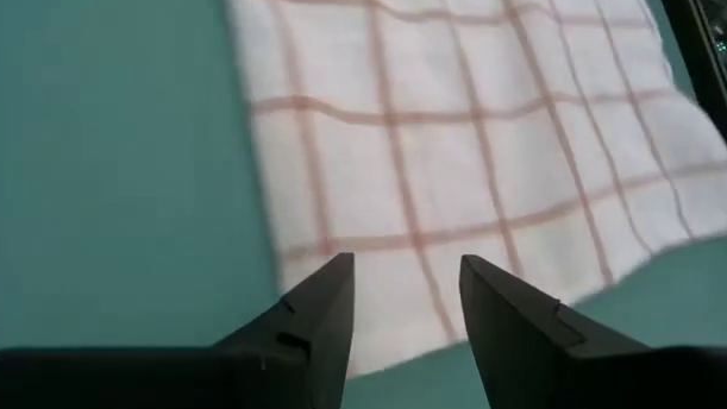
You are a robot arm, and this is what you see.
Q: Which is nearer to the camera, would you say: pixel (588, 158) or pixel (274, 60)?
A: Pixel (274, 60).
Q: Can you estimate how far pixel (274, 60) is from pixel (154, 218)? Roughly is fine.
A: Around 93 millimetres.
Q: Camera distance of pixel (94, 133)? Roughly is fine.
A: Around 153 millimetres.
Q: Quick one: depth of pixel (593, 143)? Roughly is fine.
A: Around 272 millimetres.
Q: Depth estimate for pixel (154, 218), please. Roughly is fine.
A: Around 153 millimetres.
